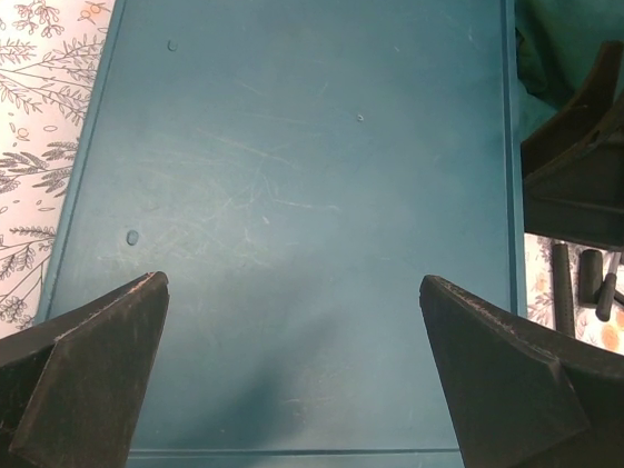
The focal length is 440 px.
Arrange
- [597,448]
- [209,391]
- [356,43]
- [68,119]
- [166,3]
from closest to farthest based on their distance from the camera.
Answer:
[597,448], [209,391], [166,3], [356,43], [68,119]

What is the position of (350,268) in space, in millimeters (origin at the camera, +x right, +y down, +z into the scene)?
(17, 15, 191)

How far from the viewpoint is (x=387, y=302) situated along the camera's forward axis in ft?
0.646

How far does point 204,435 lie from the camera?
0.488 feet

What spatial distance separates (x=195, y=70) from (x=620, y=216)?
0.763 ft

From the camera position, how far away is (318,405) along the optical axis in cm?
17.1

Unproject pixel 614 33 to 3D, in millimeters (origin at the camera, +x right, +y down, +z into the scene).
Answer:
(275, -182, 401)

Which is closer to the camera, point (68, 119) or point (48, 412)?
point (48, 412)

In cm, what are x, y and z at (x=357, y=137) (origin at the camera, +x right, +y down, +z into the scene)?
(2.2, -4.6, 20.8)

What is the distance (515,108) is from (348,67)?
11.9 cm

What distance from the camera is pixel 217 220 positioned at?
16.7 cm

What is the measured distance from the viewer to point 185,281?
0.513ft

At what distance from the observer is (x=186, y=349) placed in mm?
152

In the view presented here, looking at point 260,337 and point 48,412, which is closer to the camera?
point 48,412

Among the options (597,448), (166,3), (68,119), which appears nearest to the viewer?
(597,448)

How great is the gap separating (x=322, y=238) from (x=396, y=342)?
5.7cm

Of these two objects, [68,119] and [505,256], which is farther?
[68,119]

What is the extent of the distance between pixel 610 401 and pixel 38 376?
92 millimetres

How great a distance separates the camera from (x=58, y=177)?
283 mm

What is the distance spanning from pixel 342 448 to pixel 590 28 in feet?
1.447

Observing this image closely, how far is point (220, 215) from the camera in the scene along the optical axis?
6.61 inches

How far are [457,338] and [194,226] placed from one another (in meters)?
0.099

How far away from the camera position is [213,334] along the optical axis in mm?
158
